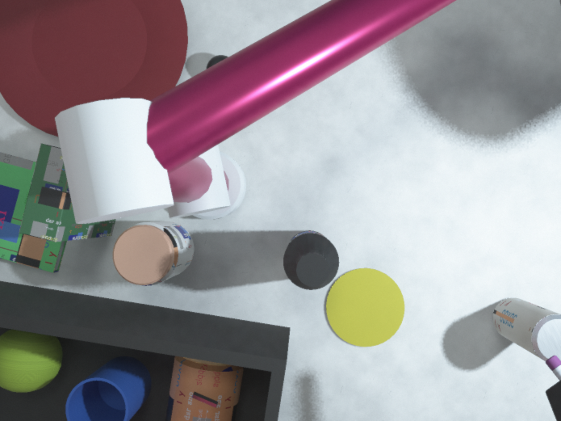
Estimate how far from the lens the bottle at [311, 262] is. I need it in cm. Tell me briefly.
I'd say 51.7 centimetres.
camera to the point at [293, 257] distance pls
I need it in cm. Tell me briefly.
Maybe 58.2 centimetres.
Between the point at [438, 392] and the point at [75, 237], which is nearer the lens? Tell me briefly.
The point at [75, 237] is closer.
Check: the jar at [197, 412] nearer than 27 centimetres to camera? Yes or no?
no
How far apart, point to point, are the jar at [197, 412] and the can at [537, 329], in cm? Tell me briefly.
approx 38.9 centimetres
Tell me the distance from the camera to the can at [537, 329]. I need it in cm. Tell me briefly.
The can at [537, 329] sits about 60.5 centimetres away.
